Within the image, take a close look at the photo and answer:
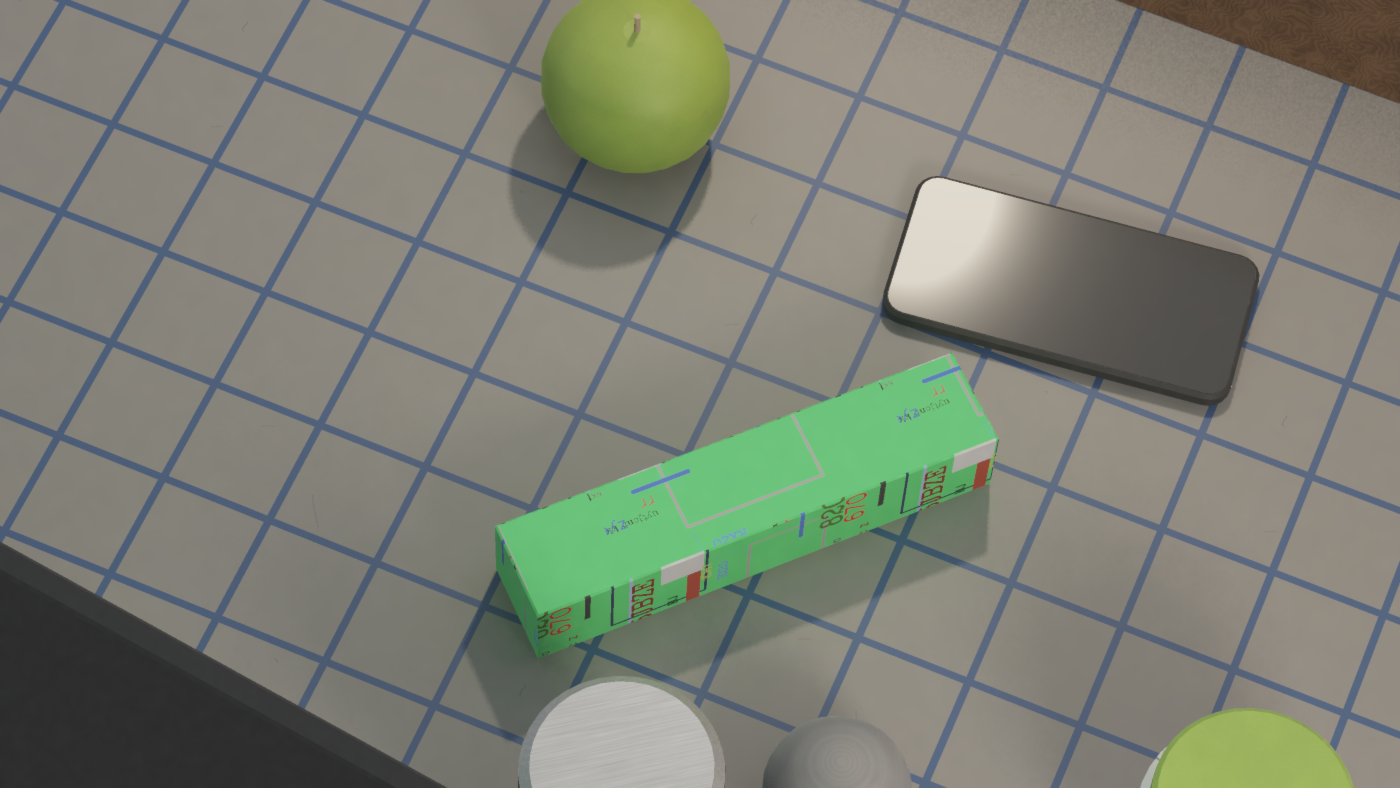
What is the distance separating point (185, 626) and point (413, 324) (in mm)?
161

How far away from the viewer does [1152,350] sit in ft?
5.464

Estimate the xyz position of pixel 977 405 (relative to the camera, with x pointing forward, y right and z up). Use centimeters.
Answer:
(161.6, 10.9, -0.5)

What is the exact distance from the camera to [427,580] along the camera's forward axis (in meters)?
1.615

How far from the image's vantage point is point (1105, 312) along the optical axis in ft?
5.489

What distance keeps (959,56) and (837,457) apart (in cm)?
22.4

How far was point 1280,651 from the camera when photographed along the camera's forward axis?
161.2 centimetres

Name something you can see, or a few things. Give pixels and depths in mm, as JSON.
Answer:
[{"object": "box", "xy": [744, 504], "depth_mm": 1592}]

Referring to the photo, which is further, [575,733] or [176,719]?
[575,733]

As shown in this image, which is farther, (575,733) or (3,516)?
(3,516)

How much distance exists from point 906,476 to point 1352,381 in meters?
0.201

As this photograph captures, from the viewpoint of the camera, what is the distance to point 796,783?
1524 mm

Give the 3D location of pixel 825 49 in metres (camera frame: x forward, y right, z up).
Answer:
(1.740, 0.053, 0.146)

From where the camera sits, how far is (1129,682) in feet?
5.261

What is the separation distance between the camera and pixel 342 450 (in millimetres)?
1642

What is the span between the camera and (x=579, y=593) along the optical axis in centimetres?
157.2

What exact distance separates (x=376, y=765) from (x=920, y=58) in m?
0.740

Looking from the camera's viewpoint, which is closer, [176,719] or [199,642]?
[176,719]
